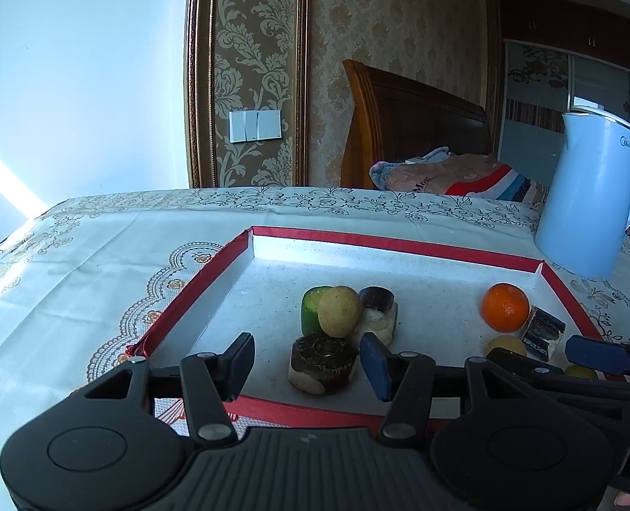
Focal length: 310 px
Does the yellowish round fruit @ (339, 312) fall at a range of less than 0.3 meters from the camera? yes
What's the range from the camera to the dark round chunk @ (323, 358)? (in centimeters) around 17.3 centimeters
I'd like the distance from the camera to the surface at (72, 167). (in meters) around 0.586 meters
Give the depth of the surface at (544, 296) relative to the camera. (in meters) around 0.258 meters
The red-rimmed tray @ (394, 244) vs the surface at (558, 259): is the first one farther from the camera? no
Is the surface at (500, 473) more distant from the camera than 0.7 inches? yes
